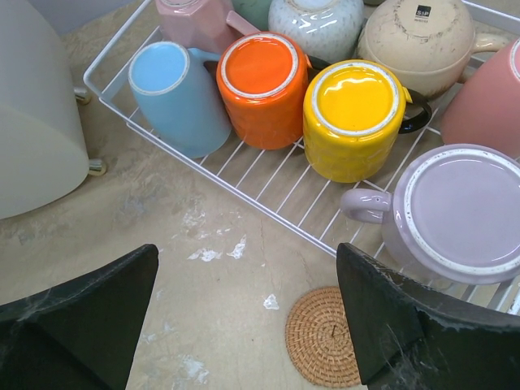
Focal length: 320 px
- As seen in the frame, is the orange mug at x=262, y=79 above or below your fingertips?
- above
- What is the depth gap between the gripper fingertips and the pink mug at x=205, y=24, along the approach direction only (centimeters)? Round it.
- 24 centimetres
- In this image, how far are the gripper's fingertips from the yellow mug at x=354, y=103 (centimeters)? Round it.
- 17 centimetres
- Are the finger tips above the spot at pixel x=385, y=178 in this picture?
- no
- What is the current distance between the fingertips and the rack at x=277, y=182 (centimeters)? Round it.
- 24 centimetres
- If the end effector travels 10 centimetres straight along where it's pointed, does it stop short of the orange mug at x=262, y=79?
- yes
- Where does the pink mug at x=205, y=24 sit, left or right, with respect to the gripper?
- left
